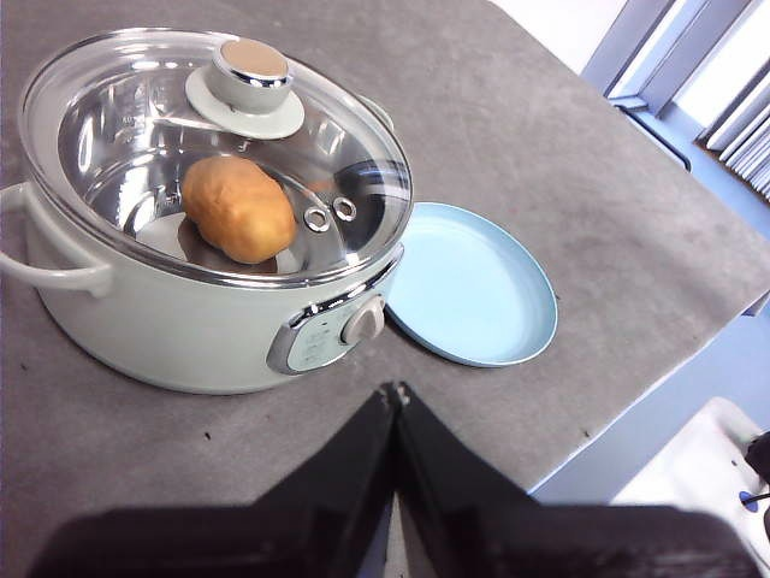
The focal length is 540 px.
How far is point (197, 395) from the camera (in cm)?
38.0
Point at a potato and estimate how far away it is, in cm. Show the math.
Position in the image: (238, 207)
Edge pixels: (204, 159), (272, 255)
Apparent size = √((272 - 204)² + (255 - 159)²) = 118 px
Real size ≈ 8.7 cm
Depth = focal length × real size / apparent size = 540 × 8.7 / 118 = 39.8 cm
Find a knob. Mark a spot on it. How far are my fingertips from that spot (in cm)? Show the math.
Where the fingertips would meet: pixel (393, 400), depth ≈ 13.3 cm
Knob: pixel (365, 324), depth ≈ 35.6 cm
Ahead = object depth - fingertip depth = 35.6 - 13.3 = 22.3 cm
Right of the fingertips ≈ -1.9 cm
Down from the fingertips ≈ -0.4 cm
Total distance = √(ahead² + right² + down²) = √(22.3² + (-1.9)² + (-0.4)²) = 22.4 cm
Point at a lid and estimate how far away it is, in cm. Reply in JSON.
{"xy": [113, 131], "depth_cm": 37.7}
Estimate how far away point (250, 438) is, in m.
0.374
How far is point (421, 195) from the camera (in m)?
0.626
